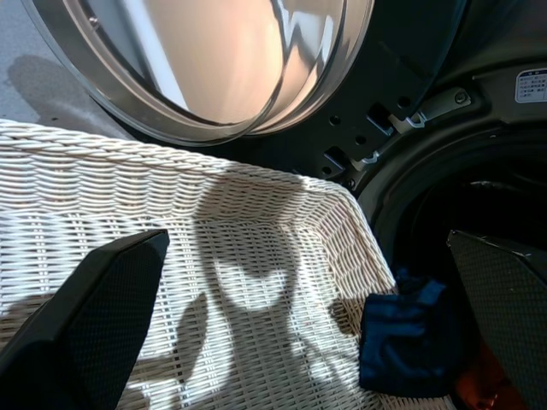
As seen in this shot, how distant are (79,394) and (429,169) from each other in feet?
1.101

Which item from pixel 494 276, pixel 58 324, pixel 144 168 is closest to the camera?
pixel 58 324

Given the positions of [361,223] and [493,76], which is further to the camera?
[361,223]

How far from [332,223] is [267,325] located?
0.489 ft

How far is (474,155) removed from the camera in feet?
0.978

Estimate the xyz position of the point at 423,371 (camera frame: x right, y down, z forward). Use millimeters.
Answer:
(153, 163, 331)

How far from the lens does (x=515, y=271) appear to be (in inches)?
3.10

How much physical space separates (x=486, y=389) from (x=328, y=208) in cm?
24.2

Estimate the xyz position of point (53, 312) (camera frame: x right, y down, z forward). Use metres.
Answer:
(-0.043, 0.021, 0.066)

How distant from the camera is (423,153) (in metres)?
0.324

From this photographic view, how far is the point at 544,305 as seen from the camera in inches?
2.83

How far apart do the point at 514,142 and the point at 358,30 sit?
158mm

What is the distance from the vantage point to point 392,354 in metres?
0.342

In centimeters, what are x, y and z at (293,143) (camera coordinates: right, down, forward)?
(2.4, -6.8, 34.8)

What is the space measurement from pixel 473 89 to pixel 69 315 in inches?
12.65

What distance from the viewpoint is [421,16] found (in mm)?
231

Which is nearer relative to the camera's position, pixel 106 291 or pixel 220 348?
pixel 106 291

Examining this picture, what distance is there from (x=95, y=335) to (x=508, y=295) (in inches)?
3.77

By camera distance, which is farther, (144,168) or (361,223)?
(361,223)

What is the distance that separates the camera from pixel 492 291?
3.43 inches

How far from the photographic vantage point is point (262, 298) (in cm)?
31.6

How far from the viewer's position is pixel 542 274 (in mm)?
73

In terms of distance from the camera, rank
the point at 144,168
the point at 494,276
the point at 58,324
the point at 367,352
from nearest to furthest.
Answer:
1. the point at 58,324
2. the point at 494,276
3. the point at 144,168
4. the point at 367,352
